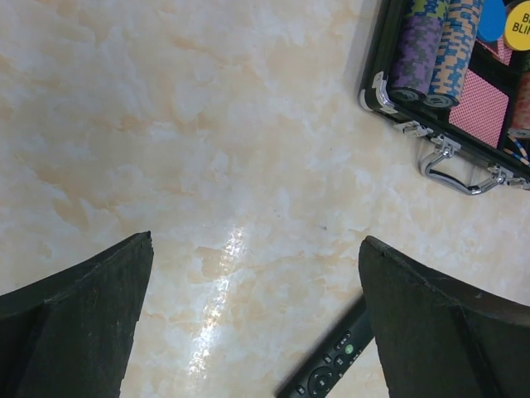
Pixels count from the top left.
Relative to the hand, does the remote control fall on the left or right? right
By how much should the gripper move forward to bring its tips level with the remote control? 0.007 m
